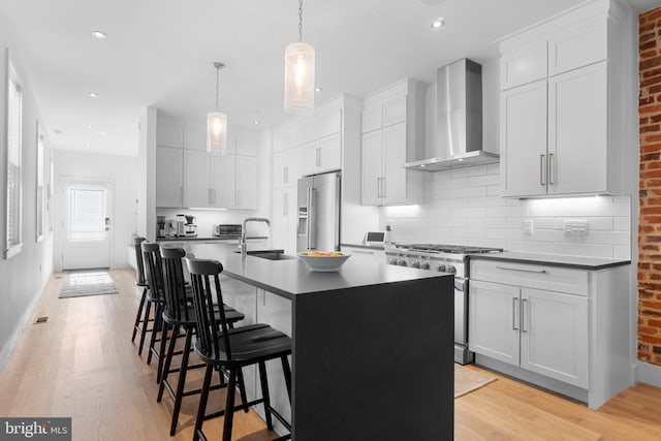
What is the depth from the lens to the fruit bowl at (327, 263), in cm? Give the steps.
Edges: (298, 255), (349, 257)
Actual size across the line of sight ≈ 27.2 cm
Apparent size = √((349 − 298)² + (257 − 255)²) = 51 px
Focal length ≈ 390 px
Depth = focal length × actual size / apparent size = 390 × 27.2 / 51 = 208.0 cm
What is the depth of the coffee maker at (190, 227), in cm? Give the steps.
Edges: (190, 215), (190, 236)
Actual size across the line of sight ≈ 34.6 cm
Apparent size = 236 − 215 = 21 px
Depth = focal length × actual size / apparent size = 390 × 34.6 / 21 = 642.6 cm
